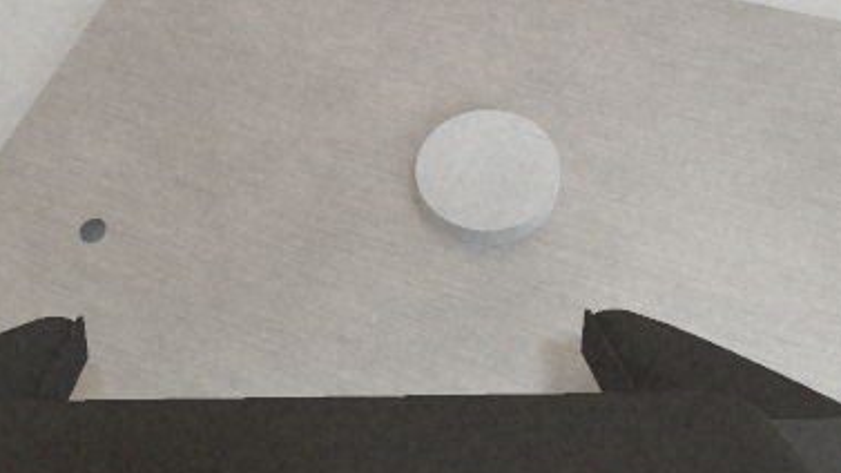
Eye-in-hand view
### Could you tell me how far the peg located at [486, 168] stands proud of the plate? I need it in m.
0.006 m

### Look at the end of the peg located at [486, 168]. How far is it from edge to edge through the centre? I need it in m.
0.030 m

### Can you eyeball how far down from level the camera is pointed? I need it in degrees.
62°

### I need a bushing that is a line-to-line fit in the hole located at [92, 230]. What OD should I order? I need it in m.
0.006 m

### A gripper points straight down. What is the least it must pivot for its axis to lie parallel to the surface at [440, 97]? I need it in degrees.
90°

